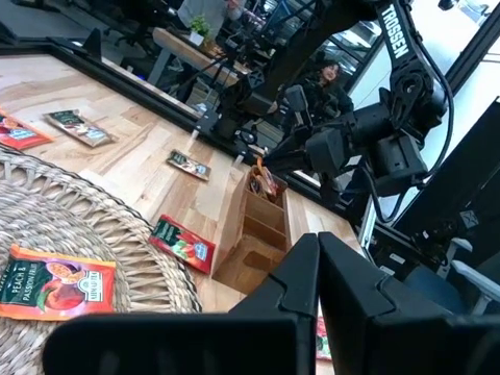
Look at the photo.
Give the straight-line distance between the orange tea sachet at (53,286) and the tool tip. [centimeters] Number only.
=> 23.1
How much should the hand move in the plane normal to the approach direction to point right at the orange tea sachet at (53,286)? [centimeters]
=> left by 18.2 / down by 9.4
